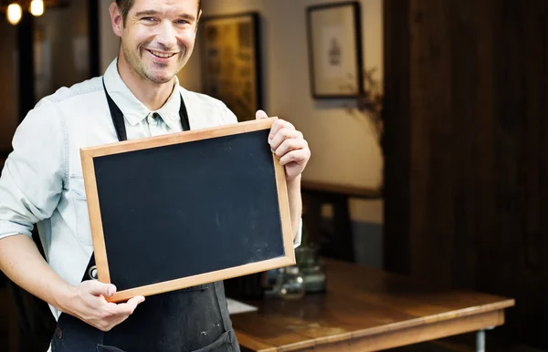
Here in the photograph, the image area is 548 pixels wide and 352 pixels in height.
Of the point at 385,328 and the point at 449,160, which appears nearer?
the point at 385,328

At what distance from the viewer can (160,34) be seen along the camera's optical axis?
5.86 ft

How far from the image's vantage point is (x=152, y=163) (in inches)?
71.4

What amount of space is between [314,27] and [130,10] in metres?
4.47

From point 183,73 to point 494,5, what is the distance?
2.95 m

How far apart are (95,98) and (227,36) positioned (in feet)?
16.6

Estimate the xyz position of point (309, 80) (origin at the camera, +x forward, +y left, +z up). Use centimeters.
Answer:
(629, -25, 68)

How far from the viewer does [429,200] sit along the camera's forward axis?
17.6ft

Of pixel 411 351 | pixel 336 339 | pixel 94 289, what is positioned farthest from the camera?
pixel 411 351

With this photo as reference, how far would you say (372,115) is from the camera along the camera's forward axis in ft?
19.1

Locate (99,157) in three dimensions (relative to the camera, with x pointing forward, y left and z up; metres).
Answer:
(1.74, 0.34, 0.04)

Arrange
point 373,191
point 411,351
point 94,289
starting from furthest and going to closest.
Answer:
point 373,191 > point 411,351 > point 94,289

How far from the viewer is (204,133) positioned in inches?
72.1

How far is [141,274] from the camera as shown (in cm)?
178

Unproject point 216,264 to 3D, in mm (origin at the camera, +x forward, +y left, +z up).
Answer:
(1854, 121, -184)

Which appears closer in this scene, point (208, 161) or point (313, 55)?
point (208, 161)

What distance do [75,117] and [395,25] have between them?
4.00 metres

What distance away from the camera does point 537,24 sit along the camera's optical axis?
455 centimetres

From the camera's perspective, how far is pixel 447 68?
203 inches

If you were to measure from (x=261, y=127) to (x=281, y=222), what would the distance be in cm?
21

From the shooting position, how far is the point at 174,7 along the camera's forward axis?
70.1 inches

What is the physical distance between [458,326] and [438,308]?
10 cm

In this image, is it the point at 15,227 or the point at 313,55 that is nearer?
the point at 15,227
